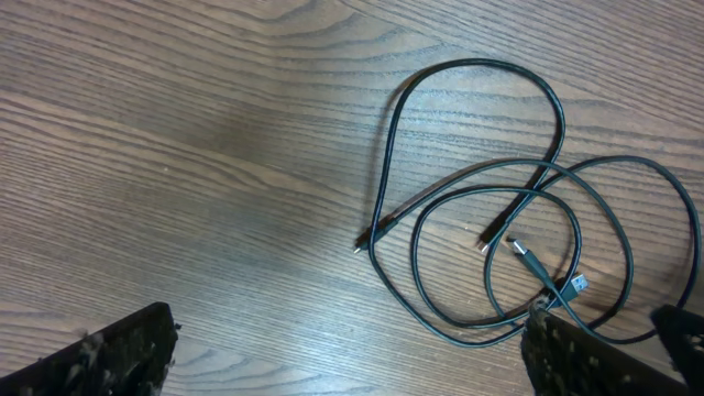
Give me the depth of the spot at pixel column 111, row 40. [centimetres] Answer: Roughly 24 cm
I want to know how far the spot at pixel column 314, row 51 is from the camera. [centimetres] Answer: Roughly 25 cm
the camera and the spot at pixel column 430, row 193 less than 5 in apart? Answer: Nope
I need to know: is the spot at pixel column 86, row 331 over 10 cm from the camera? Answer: Yep
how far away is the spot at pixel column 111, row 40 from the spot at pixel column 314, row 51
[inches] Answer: Roughly 5 in
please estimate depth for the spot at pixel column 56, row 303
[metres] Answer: Roughly 0.28 m
